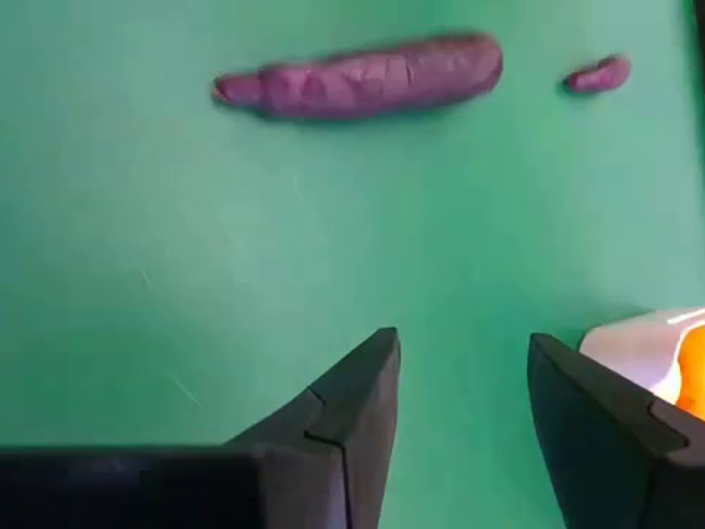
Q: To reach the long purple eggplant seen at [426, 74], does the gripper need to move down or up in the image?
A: up
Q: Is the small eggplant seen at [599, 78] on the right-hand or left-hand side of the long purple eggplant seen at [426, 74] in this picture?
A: right
